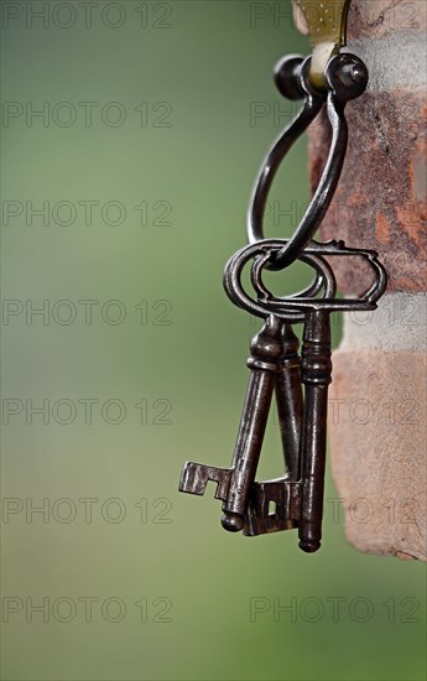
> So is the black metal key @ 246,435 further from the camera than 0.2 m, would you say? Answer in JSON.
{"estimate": true}
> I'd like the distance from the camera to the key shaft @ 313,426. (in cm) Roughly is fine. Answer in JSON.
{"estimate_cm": 48}
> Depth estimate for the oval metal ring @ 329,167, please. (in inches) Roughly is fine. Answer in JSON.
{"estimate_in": 18}
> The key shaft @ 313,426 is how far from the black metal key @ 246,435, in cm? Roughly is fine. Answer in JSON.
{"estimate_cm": 2}
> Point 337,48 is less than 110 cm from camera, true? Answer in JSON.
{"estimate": true}
